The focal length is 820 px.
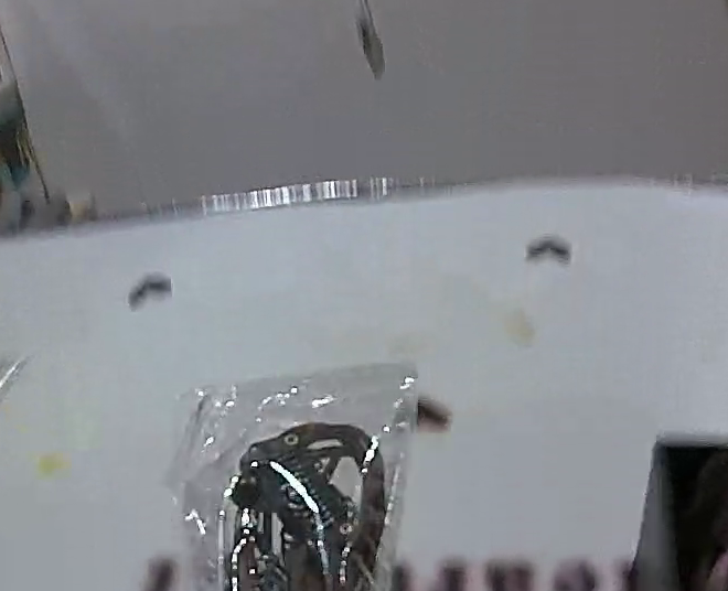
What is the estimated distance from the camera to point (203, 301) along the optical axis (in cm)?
52.0

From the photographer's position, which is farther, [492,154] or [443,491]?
[492,154]

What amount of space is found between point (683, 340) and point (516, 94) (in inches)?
32.06

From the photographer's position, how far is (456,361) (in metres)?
0.433

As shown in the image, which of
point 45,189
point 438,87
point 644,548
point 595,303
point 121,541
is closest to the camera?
point 644,548

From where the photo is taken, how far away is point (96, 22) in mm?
1168

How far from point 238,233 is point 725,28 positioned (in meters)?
0.863

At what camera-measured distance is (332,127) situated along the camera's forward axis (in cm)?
123.1

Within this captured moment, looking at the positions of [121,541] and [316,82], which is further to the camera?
[316,82]

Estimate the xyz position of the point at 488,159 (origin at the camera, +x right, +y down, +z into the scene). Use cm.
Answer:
(18.7, -21.0, 122.7)

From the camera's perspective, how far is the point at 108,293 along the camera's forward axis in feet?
1.798

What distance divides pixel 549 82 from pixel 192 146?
0.550m

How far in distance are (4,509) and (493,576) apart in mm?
245

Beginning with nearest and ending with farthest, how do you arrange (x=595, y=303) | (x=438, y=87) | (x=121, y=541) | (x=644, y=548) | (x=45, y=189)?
(x=644, y=548) → (x=121, y=541) → (x=595, y=303) → (x=438, y=87) → (x=45, y=189)

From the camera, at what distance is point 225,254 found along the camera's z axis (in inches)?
22.40

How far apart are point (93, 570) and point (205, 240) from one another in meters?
0.300

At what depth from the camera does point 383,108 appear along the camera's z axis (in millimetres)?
1208

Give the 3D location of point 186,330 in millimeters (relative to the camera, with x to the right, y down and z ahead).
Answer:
(-107, 20, 493)

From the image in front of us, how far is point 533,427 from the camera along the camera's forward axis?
38.3 cm

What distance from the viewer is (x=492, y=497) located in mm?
348

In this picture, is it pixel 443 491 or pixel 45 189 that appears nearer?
pixel 443 491

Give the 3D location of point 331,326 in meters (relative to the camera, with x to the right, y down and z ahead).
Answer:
(-0.019, 0.018, 0.476)

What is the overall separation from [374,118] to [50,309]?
761 millimetres
